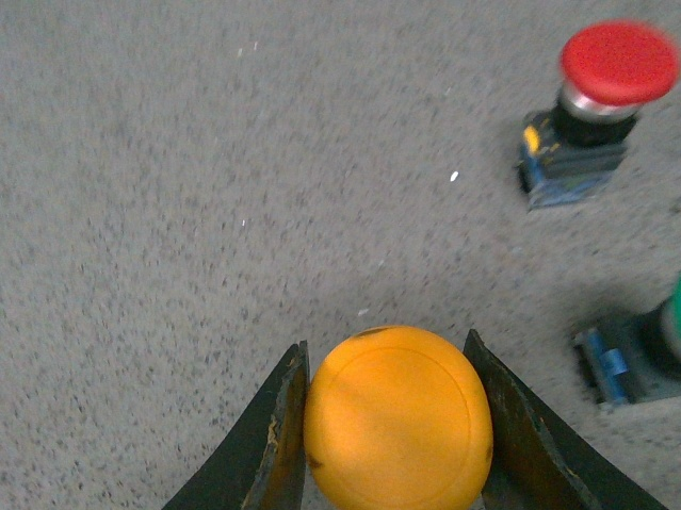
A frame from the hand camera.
- Using depth, how far is the spot at (213, 284) from the spot at (450, 338)?
Options: 11.6 centimetres | 20.3 centimetres | 62.0 centimetres | 35.5 centimetres
- 11.6 centimetres
- So how far away from us is the spot at (450, 338) in this picture?
Options: 39.7 centimetres | 84.8 centimetres | 18.6 centimetres
- 18.6 centimetres
- What's the z-distance of the spot at (270, 411) from the camera?
Options: 7.3 centimetres | 14.8 centimetres
- 7.3 centimetres
- How far back from the lens is the spot at (158, 58)?
Options: 29.7 centimetres | 52.0 centimetres
- 29.7 centimetres
- Tell me how far into the scene the spot at (439, 265) sits, measured from the camera.
Options: 30.4 centimetres | 46.0 centimetres | 20.2 centimetres
- 20.2 centimetres
- Is the separation between the spot at (213, 284) and the camera under 30 centimetres?
Options: No | Yes
- Yes
- What is the depth value of the spot at (305, 332)?
Options: 62.3 centimetres | 10.9 centimetres | 19.5 centimetres | 34.8 centimetres
- 19.5 centimetres
- Find the depth of the spot at (322, 209).
Options: 22.3 centimetres | 36.8 centimetres
- 22.3 centimetres
